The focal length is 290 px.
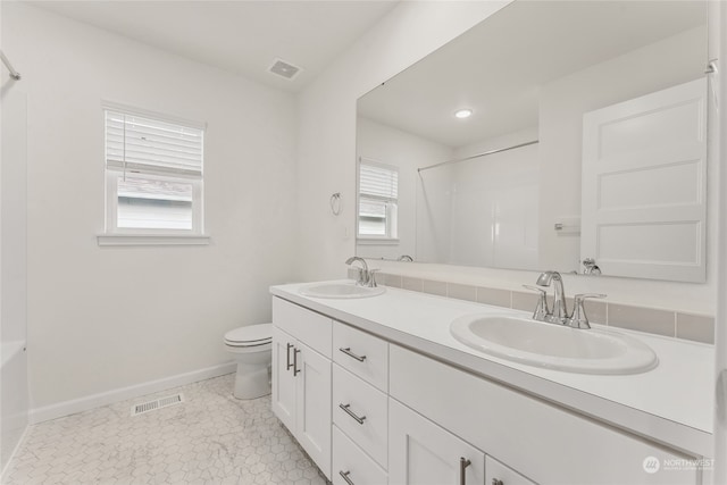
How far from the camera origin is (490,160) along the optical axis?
1.32m

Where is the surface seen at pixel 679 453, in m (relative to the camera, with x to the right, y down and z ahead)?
(0.50, 0.33, 0.46)

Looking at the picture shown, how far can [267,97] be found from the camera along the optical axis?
8.54ft

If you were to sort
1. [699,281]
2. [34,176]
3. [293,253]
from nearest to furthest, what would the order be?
[699,281] < [34,176] < [293,253]

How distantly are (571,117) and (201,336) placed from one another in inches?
105

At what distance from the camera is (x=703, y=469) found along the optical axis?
0.44 meters

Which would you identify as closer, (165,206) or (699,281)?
(699,281)

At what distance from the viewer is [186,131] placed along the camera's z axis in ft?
7.41

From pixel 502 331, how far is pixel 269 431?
4.78 feet

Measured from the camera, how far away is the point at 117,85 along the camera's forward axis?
199 cm

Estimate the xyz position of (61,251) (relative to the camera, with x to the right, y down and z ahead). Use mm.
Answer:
(-1863, 56, 1817)

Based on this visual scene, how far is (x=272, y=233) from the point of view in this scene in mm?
2646

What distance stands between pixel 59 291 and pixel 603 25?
2.99 m

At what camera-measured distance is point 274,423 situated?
1.77 m

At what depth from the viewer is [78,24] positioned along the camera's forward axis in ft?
6.14

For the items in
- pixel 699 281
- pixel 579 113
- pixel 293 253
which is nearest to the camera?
pixel 699 281

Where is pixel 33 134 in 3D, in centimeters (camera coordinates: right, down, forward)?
(-195, -64, 173)

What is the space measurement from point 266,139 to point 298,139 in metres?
0.30

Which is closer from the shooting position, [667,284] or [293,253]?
[667,284]

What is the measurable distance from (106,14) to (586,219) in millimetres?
2821

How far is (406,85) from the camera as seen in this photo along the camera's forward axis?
5.51 ft

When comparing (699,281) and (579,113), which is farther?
(579,113)

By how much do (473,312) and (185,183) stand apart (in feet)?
7.34
